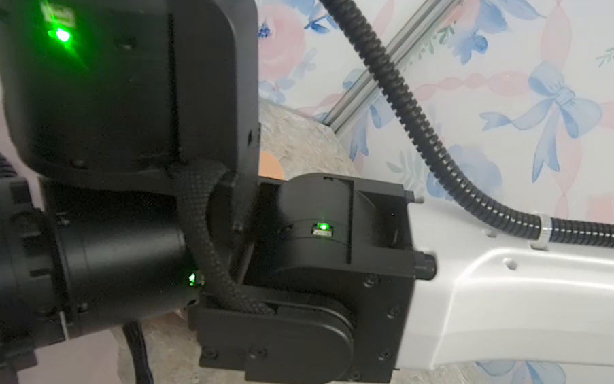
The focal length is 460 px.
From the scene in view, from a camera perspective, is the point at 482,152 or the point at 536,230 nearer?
the point at 536,230

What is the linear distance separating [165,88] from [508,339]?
155 millimetres

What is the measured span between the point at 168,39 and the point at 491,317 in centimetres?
14.4

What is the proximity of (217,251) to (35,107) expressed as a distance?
6.1 centimetres

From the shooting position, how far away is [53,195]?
0.544 ft

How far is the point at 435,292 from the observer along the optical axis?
166mm

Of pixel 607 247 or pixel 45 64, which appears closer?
pixel 45 64

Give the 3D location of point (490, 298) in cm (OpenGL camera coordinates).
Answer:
(7.4, -4.0, -17.1)

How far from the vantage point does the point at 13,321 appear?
15.9cm

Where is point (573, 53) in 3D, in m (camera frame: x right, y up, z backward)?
(0.447, 0.222, -0.703)

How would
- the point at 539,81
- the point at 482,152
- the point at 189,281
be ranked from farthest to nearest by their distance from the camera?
the point at 482,152 > the point at 539,81 > the point at 189,281

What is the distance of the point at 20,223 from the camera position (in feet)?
0.549

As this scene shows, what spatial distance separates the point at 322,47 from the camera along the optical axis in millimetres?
838

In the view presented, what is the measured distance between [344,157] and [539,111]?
0.371m

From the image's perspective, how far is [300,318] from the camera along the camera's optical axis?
15.9 cm

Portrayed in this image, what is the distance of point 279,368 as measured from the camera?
16.9 cm

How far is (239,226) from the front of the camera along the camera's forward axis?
17.2cm

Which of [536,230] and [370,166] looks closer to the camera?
[536,230]

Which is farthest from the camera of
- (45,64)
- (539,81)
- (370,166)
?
(370,166)

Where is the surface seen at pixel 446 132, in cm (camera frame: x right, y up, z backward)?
(26.9, 10.7, -84.7)

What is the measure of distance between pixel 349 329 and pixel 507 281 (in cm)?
6.6

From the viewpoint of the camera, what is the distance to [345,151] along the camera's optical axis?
91.9cm

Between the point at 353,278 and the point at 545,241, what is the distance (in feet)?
0.304
